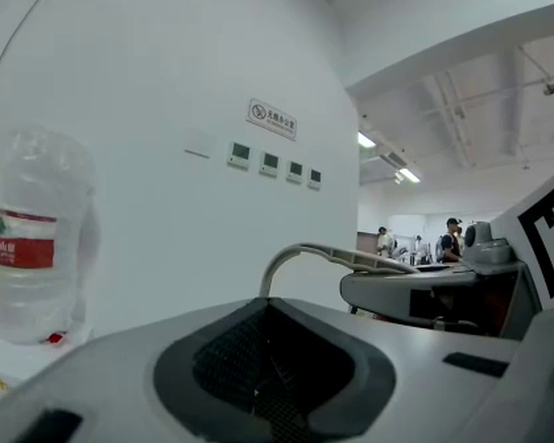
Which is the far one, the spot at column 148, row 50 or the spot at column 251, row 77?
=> The farther one is the spot at column 251, row 77.
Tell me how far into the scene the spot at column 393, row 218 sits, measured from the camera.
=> 528 centimeters, roughly.
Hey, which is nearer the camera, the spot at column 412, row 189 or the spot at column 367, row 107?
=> The spot at column 367, row 107.
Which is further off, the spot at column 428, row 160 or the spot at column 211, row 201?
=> The spot at column 428, row 160 is farther.
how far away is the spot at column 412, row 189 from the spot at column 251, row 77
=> About 611 centimeters, straight-line.
